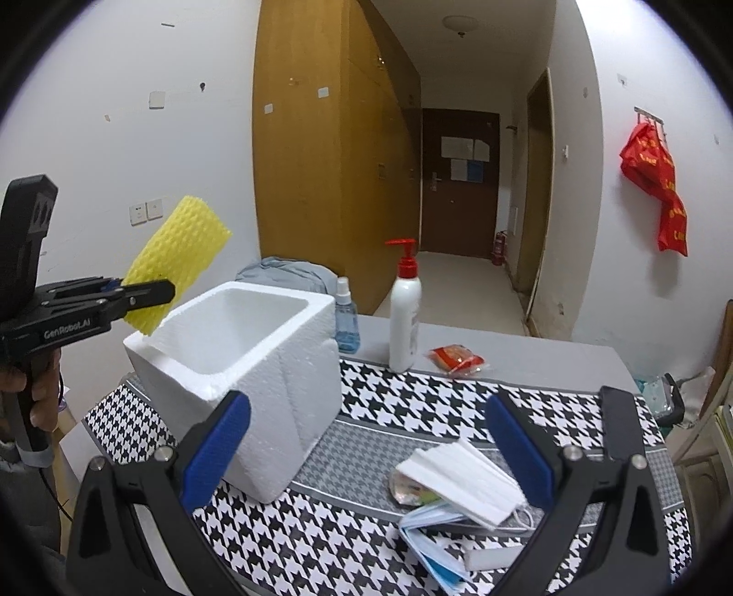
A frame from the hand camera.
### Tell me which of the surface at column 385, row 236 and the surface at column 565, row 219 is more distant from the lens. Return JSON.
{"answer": "surface at column 385, row 236"}

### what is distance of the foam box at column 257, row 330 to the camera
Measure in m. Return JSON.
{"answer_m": 0.34}

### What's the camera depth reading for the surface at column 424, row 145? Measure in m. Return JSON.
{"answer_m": 3.24}

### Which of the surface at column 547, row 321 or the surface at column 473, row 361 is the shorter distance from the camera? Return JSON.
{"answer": "surface at column 473, row 361"}

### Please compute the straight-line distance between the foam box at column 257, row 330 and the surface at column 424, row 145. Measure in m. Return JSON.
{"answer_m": 3.79}

